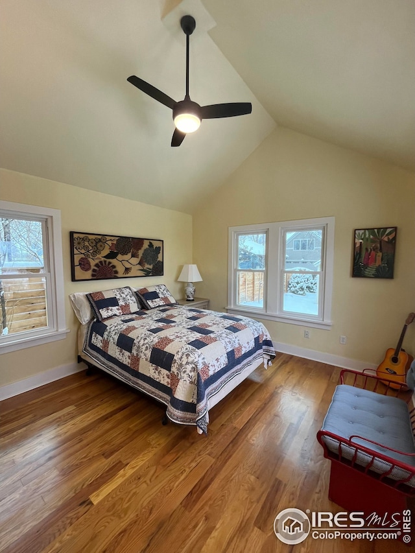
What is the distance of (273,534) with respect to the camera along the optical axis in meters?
1.20

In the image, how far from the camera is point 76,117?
215cm

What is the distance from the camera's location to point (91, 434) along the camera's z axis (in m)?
1.85

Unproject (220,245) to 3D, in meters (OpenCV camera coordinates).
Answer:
(0.24, -0.58, 4.14)

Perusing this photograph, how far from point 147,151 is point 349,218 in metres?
2.72

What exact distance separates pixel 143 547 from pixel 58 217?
9.78 feet

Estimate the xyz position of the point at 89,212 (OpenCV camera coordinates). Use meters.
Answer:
(-1.57, -0.85, 2.96)

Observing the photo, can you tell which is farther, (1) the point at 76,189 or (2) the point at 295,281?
(2) the point at 295,281

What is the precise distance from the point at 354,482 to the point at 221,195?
3.86 metres

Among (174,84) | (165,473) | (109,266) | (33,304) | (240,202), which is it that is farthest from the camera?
(240,202)

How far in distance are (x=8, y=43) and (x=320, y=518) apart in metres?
3.63

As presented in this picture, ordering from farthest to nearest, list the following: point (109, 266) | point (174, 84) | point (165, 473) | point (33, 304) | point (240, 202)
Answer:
point (240, 202)
point (109, 266)
point (33, 304)
point (174, 84)
point (165, 473)

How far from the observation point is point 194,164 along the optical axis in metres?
3.29

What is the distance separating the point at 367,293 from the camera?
2.80 metres

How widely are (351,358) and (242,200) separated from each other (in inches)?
112

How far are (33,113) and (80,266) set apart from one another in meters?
1.61

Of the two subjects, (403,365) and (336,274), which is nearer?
(403,365)

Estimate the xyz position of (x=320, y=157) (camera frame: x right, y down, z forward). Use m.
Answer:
(1.52, -1.62, 3.01)

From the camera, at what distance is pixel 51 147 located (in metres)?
2.29

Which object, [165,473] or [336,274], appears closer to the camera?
[165,473]

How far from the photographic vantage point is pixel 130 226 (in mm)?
3439

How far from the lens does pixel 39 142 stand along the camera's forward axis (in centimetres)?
220

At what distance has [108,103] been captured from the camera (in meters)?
2.14
